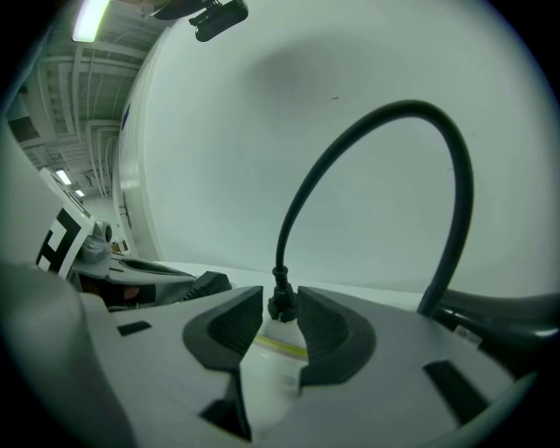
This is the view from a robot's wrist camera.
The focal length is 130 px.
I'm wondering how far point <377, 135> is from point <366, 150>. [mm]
21 mm

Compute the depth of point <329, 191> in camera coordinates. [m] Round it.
0.14 m

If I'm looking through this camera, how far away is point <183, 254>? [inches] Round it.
13 in

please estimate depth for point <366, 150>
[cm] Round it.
11 cm

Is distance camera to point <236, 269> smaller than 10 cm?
no

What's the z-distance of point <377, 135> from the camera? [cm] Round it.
10 cm

